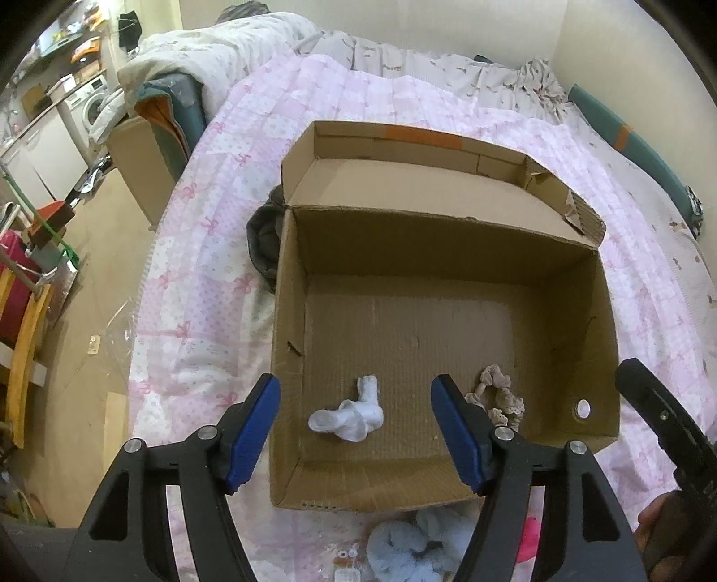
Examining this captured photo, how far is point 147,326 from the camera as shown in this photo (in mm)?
266

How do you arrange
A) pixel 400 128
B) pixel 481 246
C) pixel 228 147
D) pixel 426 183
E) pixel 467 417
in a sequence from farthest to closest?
1. pixel 228 147
2. pixel 400 128
3. pixel 426 183
4. pixel 481 246
5. pixel 467 417

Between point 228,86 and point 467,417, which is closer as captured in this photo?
point 467,417

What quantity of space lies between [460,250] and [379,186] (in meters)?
0.085

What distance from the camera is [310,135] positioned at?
260mm

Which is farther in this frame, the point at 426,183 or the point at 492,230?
the point at 426,183

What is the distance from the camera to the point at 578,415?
19.8cm

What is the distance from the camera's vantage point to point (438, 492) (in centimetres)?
13.8

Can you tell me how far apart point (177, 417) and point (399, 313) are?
0.785 feet

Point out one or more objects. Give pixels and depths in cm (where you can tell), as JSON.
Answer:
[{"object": "white sock", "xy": [350, 414], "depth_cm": 19.1}, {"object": "open cardboard box", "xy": [287, 323]}, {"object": "beige lace scrunchie", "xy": [500, 396]}]

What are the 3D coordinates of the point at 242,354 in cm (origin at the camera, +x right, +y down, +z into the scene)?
(-11.2, 4.9, 25.6)

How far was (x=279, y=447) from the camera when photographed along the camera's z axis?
14.2cm

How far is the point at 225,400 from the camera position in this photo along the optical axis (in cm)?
22.5

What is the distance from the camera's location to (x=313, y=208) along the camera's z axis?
0.168 meters

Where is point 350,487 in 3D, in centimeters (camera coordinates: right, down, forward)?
(-0.3, 12.0, 15.2)

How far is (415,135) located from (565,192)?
194mm

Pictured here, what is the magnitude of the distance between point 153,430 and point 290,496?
0.610 feet

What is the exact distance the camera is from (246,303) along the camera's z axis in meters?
0.275
